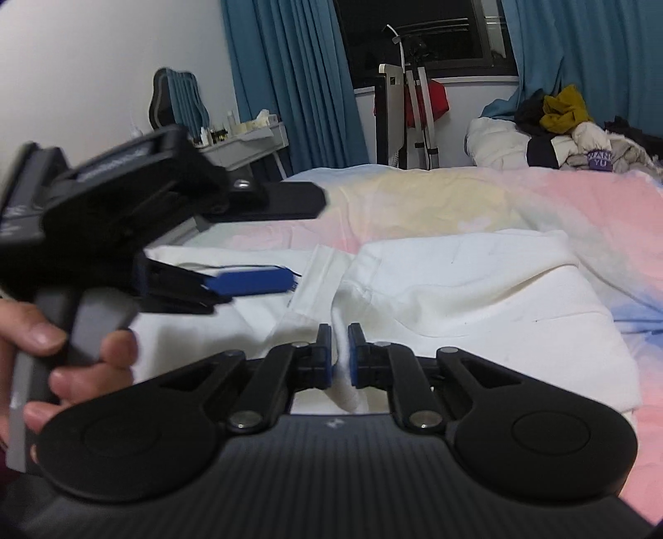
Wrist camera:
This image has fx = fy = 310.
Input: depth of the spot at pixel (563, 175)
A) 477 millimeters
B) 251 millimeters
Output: A) 477 millimeters
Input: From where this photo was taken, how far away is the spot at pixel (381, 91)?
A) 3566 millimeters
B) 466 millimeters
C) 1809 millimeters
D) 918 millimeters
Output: D) 918 millimeters
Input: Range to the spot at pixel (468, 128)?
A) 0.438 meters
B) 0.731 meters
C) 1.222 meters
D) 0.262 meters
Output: C) 1.222 meters
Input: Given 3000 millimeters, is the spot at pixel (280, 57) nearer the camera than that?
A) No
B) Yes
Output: B) Yes
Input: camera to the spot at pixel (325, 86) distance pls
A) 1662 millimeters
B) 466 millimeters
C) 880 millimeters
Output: A) 1662 millimeters
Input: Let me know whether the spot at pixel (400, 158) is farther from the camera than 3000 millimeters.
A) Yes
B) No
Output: B) No
